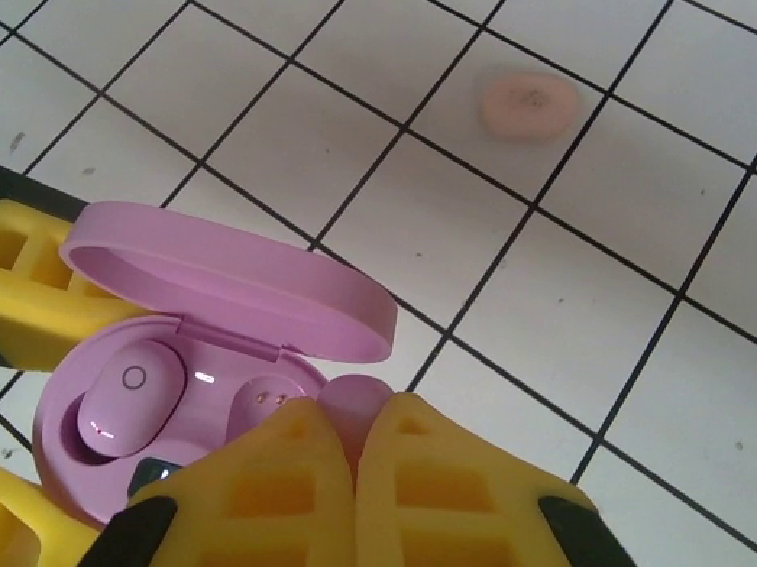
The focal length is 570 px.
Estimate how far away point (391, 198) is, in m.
0.373
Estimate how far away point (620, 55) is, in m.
0.396
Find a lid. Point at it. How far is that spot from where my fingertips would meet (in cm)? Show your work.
Where the fingertips would meet: pixel (353, 436), depth: about 9.3 cm
Lid: pixel (240, 278), depth: about 8.5 cm
Ahead = object depth - fingertip depth = 8.5 - 9.3 = -0.8 cm
Right of the fingertips: about -1.7 cm
Down from the fingertips: about -2.7 cm
Distance = sqrt(ahead^2 + right^2 + down^2) = sqrt((-0.8)^2 + (-1.7)^2 + (-2.7)^2) = 3.3 cm
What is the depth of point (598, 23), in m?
0.406
